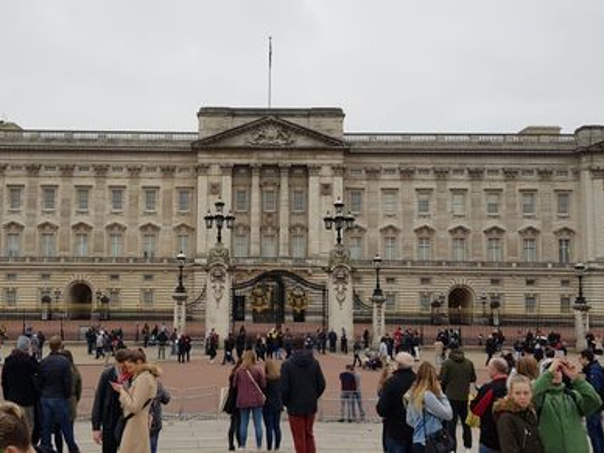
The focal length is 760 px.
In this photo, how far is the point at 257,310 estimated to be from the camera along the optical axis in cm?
4208

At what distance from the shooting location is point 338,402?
1857 cm

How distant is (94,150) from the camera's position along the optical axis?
204 feet

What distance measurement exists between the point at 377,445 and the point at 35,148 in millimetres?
54668

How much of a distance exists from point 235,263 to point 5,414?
55616mm

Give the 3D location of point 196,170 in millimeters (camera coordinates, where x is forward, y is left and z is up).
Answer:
(61835, 8627, 4601)

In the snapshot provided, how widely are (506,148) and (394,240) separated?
12.0m

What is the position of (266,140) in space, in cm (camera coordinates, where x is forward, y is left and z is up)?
(6188, 287, 699)

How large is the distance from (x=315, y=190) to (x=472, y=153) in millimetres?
13593

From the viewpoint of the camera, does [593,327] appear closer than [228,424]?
No

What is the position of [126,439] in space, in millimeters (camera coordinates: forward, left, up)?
(8117, 1897, -2312)

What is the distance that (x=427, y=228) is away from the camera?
63.7m

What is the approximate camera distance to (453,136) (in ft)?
212

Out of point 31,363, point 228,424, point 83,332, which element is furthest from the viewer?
point 83,332

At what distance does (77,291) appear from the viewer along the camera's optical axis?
62519 millimetres

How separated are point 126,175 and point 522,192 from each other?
108ft

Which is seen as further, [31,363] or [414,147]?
[414,147]

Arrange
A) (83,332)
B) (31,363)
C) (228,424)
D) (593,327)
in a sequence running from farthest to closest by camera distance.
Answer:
(593,327) → (83,332) → (228,424) → (31,363)

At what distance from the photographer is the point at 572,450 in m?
6.63

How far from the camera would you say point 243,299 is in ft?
146

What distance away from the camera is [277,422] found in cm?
1272

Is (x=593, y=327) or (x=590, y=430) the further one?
(x=593, y=327)

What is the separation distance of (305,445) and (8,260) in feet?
181
